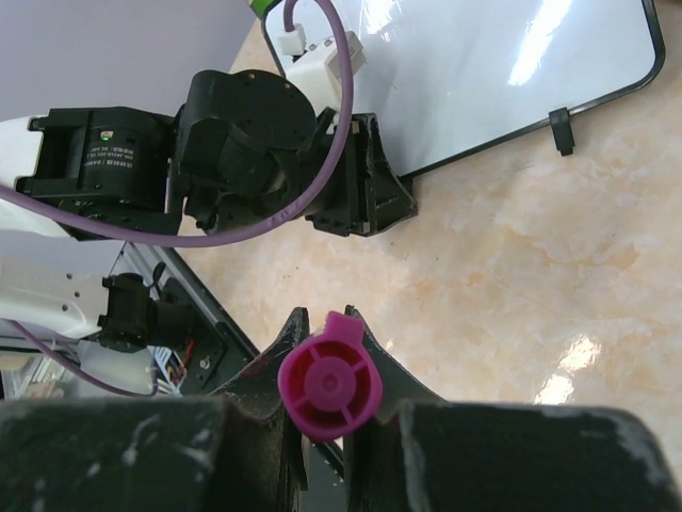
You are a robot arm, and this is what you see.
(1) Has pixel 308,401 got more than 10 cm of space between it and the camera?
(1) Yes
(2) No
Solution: 2
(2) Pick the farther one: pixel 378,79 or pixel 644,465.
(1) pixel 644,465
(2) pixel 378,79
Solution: 2
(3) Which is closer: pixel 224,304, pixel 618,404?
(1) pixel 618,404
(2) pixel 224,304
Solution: 1
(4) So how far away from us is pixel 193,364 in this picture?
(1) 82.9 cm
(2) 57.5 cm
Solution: 2
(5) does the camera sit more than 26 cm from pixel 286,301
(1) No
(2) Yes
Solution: 2
